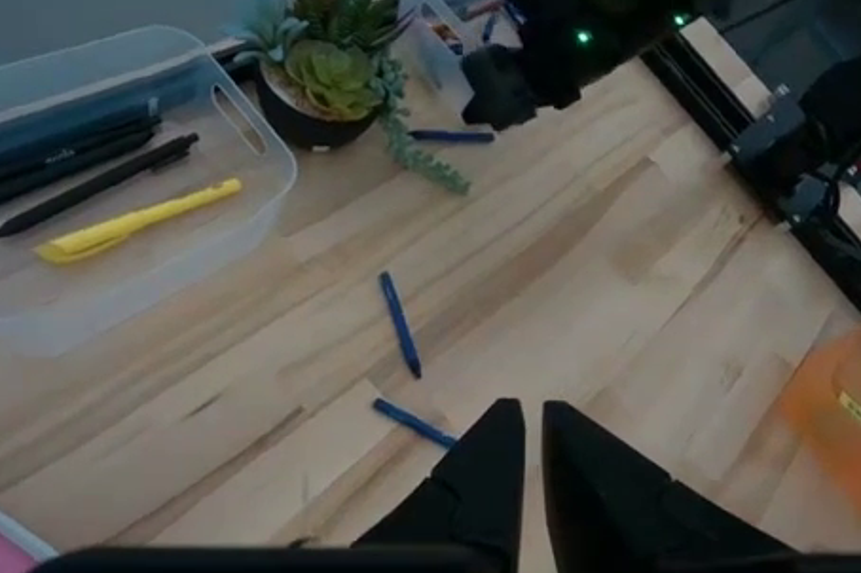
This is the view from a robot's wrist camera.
| end effector tip to the blue pen near (387, 281) distance (metres) | 0.386 |
